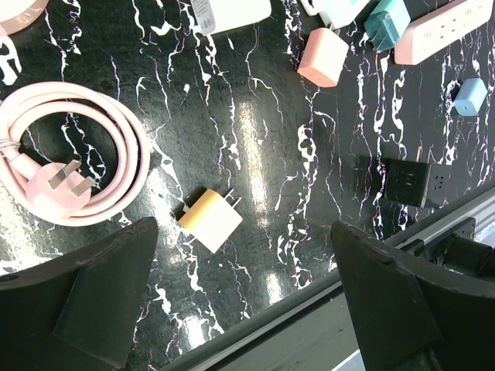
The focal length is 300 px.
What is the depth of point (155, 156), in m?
0.256
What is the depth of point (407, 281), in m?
0.080
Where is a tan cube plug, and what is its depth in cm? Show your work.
Location: (212, 219)
Opposite edges: (196, 237), (228, 202)
Apparent size = √((228 − 196)² + (237 − 202)²) = 47 px
Actual size ≈ 4.1 cm
Depth = focal length × actual size / apparent size = 300 × 4.1 / 47 = 26.2 cm
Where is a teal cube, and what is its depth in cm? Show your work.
Location: (387, 22)
Opposite edges: (371, 13), (402, 34)
Apparent size = √((402 − 371)² + (34 − 13)²) = 37 px
Actual size ≈ 4.4 cm
Depth = focal length × actual size / apparent size = 300 × 4.4 / 37 = 35.7 cm
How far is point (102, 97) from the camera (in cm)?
21.6
